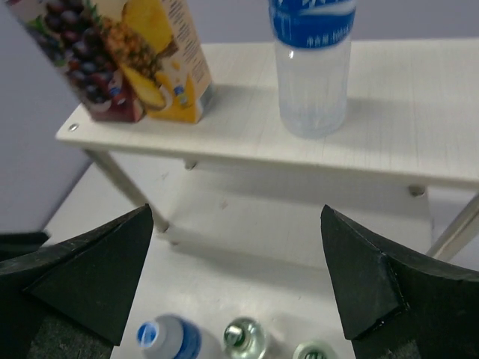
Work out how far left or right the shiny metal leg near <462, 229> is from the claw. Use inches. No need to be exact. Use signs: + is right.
9
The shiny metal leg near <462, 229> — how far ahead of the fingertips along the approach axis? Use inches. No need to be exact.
3
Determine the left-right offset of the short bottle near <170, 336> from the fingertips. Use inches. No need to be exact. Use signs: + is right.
-3
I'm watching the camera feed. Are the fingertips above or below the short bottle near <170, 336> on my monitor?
above
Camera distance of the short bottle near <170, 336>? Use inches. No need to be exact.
14
